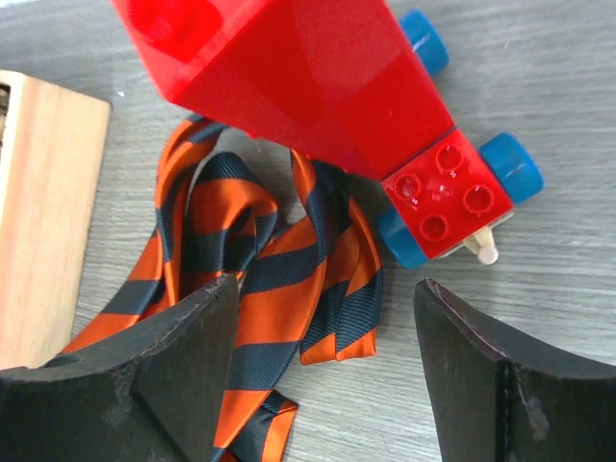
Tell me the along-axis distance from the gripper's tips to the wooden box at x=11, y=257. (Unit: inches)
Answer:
Counting only the direction the gripper points, the wooden box at x=11, y=257 is ahead of the jaw tips by 2.1 inches.
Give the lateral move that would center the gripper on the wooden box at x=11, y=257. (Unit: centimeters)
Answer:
The left/right displacement of the wooden box at x=11, y=257 relative to the tool tip is 17.3 centimeters left.
